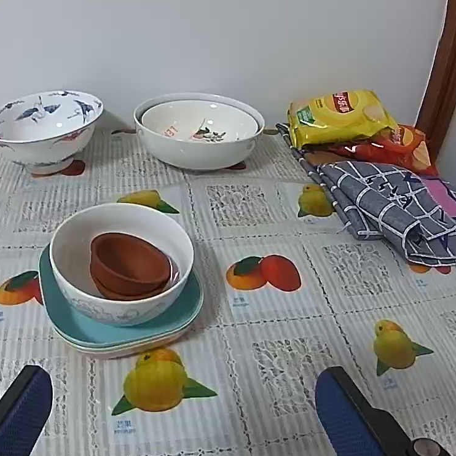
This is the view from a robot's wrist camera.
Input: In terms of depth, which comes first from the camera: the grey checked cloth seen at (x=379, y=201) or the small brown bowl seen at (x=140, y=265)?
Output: the small brown bowl
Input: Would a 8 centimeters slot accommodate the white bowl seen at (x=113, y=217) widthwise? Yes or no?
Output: no
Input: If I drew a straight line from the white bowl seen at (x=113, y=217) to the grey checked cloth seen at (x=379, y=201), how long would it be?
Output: approx. 32.0 centimeters
